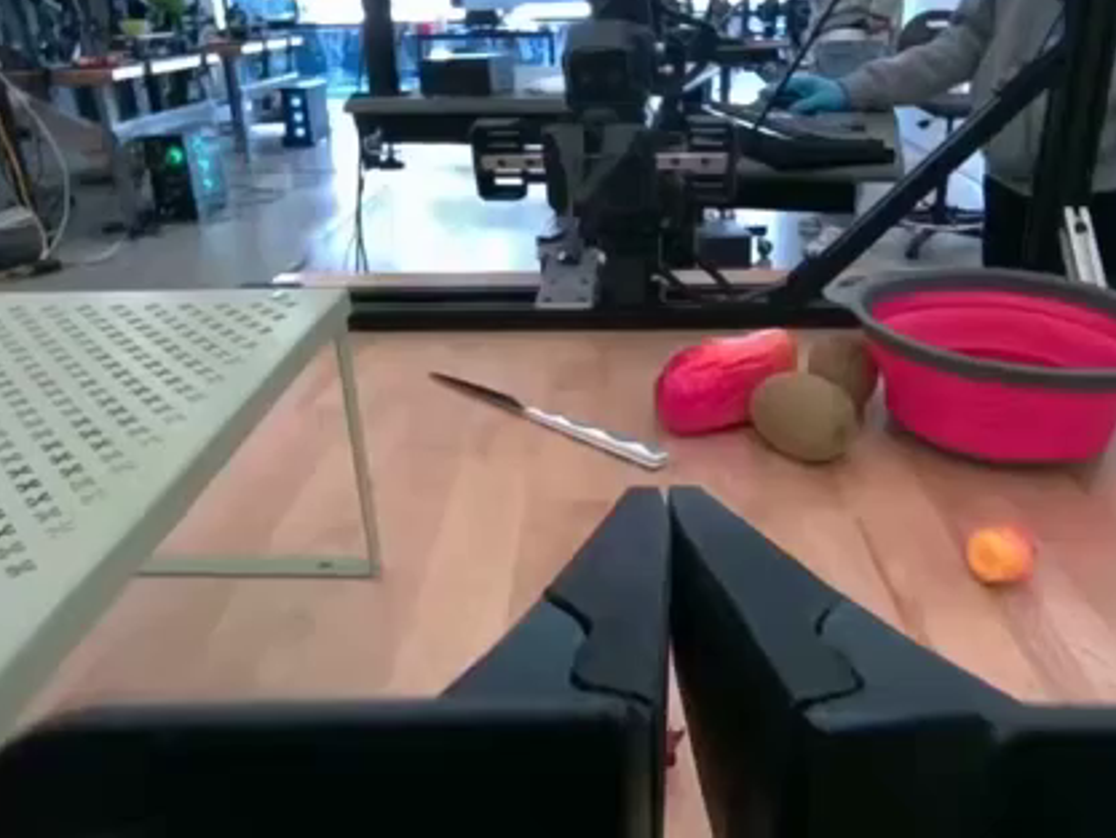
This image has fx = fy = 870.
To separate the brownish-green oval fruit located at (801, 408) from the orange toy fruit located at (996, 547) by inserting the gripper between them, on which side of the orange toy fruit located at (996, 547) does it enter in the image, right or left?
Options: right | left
left
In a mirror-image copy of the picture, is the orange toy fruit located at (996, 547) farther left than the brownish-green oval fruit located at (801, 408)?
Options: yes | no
yes
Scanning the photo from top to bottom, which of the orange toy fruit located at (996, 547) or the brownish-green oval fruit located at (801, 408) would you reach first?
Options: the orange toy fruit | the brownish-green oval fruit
the brownish-green oval fruit
